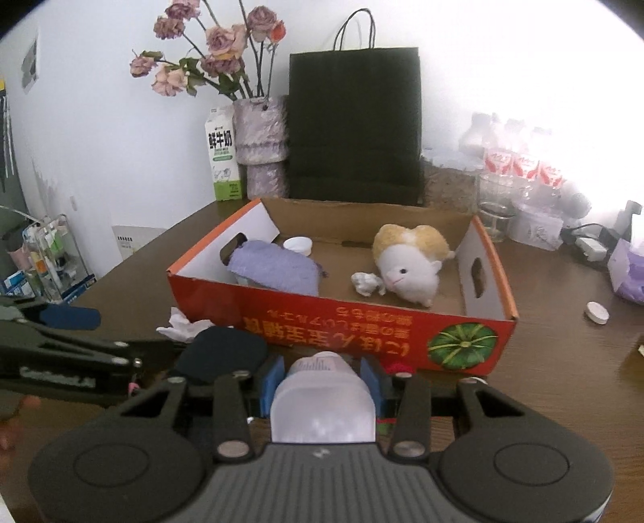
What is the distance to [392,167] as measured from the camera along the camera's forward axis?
1.650ft

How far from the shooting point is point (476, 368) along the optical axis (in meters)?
0.239

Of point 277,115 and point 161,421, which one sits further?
point 277,115

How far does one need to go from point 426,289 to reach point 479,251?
3.77 inches

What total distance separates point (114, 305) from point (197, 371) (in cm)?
26.2

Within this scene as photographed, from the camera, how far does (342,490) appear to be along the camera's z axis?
4.5 cm

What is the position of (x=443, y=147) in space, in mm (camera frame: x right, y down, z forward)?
(254, -302, 546)

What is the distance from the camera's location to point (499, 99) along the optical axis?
0.436 metres

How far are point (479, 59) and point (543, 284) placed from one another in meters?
0.454

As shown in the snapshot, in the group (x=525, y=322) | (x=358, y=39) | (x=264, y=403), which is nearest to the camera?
(x=264, y=403)

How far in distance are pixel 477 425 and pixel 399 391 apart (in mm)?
34

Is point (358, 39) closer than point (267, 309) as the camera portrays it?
No

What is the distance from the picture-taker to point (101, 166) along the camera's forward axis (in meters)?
0.924

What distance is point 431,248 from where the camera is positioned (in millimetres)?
357

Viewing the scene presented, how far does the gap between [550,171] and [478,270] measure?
14.46 inches

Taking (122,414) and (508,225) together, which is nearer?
(122,414)

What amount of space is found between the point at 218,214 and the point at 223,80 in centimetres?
30.3

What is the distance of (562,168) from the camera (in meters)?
0.427

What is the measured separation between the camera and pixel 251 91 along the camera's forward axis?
500 millimetres

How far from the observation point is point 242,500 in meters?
0.040

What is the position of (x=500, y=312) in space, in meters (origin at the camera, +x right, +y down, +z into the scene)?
(0.155, 0.019, 0.229)

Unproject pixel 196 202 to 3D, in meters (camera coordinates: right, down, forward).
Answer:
(-0.402, -0.280, 0.860)

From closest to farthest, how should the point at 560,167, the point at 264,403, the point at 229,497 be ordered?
the point at 229,497, the point at 264,403, the point at 560,167
